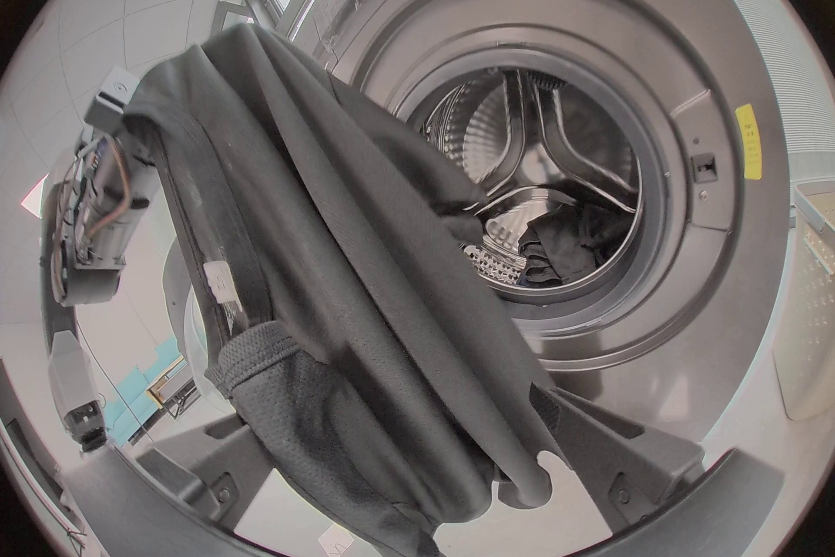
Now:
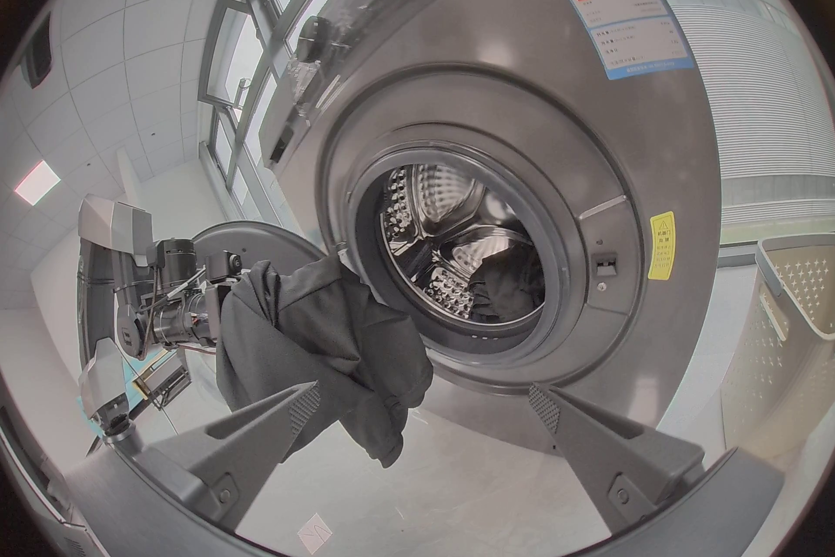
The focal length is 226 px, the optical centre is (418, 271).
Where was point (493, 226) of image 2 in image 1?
[533, 188]
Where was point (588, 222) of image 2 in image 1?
[681, 120]
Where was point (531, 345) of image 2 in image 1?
[623, 291]
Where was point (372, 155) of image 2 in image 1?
[417, 76]
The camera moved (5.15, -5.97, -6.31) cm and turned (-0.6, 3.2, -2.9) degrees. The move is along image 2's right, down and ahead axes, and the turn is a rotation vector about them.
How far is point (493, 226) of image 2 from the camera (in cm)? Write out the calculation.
Match in image 1: (533, 188)
Lens distortion: too large to triangulate
Depth by eye ~ 50.2 cm
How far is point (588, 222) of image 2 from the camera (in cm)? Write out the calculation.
Match in image 1: (681, 120)
Lens distortion: too large to triangulate
Depth by eye ~ 14.9 cm
